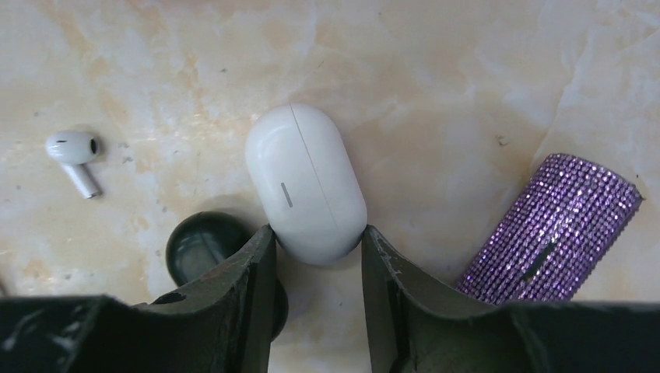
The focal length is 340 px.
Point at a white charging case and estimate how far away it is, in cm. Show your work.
Location: (296, 157)
Opposite edges: (277, 107), (334, 260)
Size in the image = √((334 - 277)² + (260 - 107)²) = 163 px
Actual size ≈ 6.4 cm
Distance = focal length · actual size / size in the image = 340 · 6.4 / 163 = 13.3 cm
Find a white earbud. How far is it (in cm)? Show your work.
Location: (71, 145)
Opposite edges: (66, 173), (98, 146)
Size in the image = √((98 - 66)² + (173 - 146)²) = 42 px
Actual size ≈ 1.8 cm
Distance = focal length · actual size / size in the image = 340 · 1.8 / 42 = 14.6 cm
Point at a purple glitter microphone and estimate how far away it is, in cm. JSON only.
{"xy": [573, 209], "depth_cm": 12.5}
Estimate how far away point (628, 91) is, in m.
0.15
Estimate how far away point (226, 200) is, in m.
0.16
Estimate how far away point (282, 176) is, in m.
0.13
